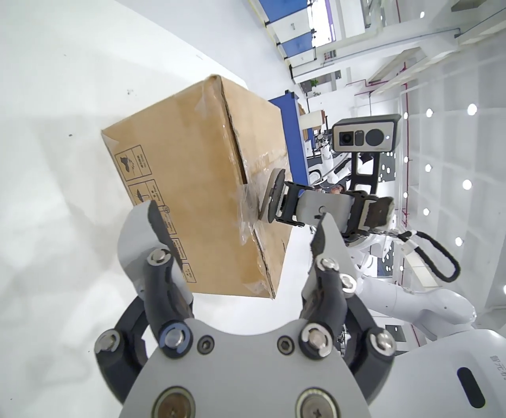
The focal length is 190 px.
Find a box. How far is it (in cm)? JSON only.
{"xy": [201, 152], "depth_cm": 18.2}
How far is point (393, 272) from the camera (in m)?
6.538
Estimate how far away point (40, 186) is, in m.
0.155
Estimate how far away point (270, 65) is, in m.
4.191
